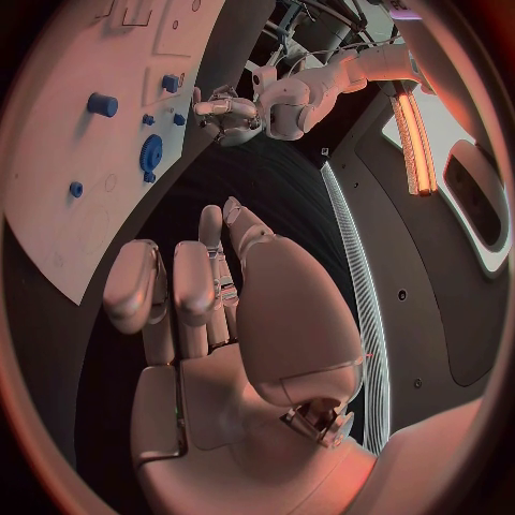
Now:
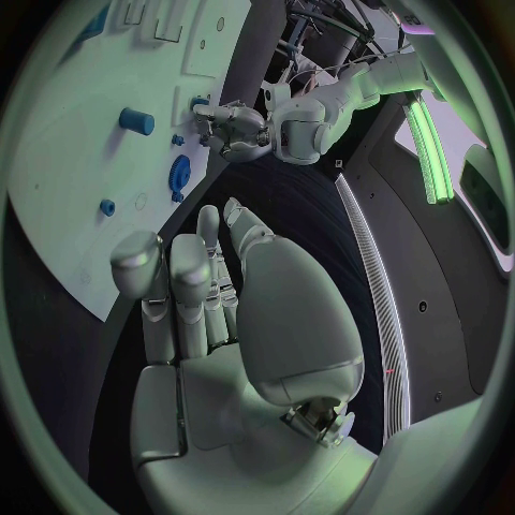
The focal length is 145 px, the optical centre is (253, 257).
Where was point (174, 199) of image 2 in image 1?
[146, 179]
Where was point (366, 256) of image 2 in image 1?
[348, 244]
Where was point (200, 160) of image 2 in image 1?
[173, 139]
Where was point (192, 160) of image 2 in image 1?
[165, 139]
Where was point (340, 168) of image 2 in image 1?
[326, 156]
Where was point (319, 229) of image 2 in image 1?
[301, 214]
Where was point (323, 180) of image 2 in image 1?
[308, 167]
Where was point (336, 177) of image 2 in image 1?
[322, 165]
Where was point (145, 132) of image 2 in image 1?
[108, 114]
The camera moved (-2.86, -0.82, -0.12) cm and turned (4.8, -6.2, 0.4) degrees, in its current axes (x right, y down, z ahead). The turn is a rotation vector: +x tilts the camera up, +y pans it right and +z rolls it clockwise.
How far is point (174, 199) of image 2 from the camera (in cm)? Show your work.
In image 1: (146, 179)
Lens distortion: too large to triangulate
Estimated depth: about 26.5 cm
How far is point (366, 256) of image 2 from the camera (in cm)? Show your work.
In image 1: (348, 244)
Lens distortion: too large to triangulate
Estimated depth: about 152.6 cm
